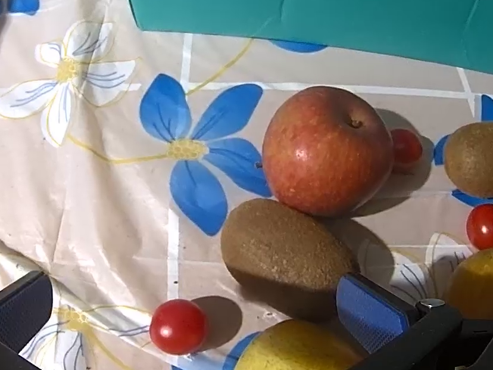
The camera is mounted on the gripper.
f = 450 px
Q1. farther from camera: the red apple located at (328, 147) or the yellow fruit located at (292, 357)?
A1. red apple

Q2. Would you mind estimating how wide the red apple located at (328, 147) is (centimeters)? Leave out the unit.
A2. 6.4

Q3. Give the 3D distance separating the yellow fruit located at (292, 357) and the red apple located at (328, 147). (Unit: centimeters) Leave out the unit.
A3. 9.1

